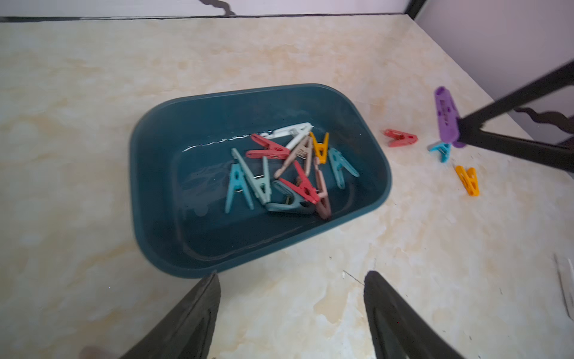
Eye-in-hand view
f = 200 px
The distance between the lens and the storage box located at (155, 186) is 0.193 m.
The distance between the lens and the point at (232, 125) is 0.255 m.
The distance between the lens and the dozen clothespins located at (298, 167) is 0.242 m.
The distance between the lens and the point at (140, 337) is 0.168 m.
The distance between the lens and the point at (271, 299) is 0.200 m.
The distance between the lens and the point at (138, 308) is 0.176 m.
